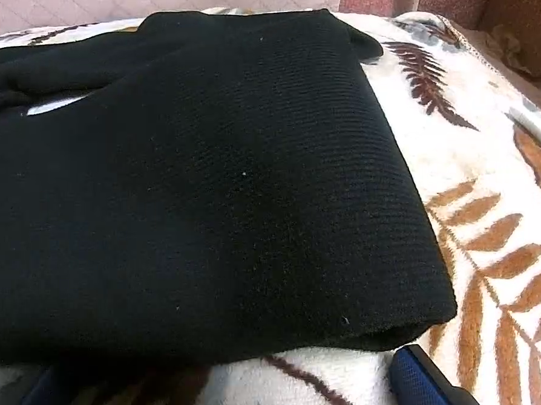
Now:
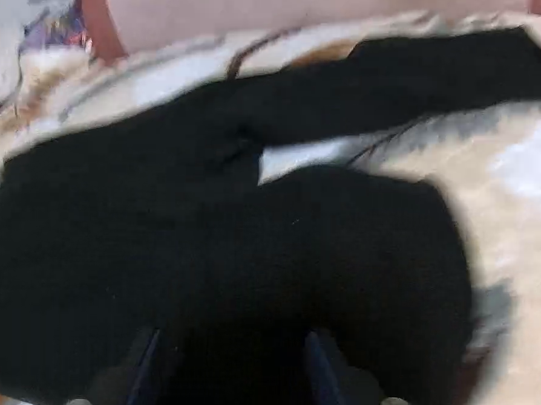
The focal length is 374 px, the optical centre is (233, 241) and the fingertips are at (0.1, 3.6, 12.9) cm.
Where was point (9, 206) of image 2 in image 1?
out of view
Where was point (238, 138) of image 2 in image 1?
[7, 91]
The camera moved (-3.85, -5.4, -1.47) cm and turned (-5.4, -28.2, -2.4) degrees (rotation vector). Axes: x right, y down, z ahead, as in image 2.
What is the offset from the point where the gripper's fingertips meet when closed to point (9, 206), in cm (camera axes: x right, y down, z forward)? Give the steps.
In image 1: out of view, so can't triangulate
Estimated depth ≈ 29.2 cm
Right of the camera ≈ -20.1 cm
Down from the camera ≈ -3.2 cm
Offset = (right, down, depth) - fingertips = (-20.1, -3.2, 29.2) - (0.1, 3.6, 12.9) = (-20.2, -6.8, 16.3) cm
If I closed now, would that point be between the fingertips? no
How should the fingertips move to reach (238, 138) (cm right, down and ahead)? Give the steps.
In image 1: (7, 91)
Lens distortion: too large to triangulate
Estimated depth ≈ 24.8 cm
Right of the camera ≈ 0.3 cm
Down from the camera ≈ -7.0 cm
Offset = (right, down, depth) - fingertips = (0.3, -7.0, 24.8) - (0.1, 3.6, 12.9) = (0.2, -10.6, 11.9) cm
If I closed now, would that point be between the fingertips? no
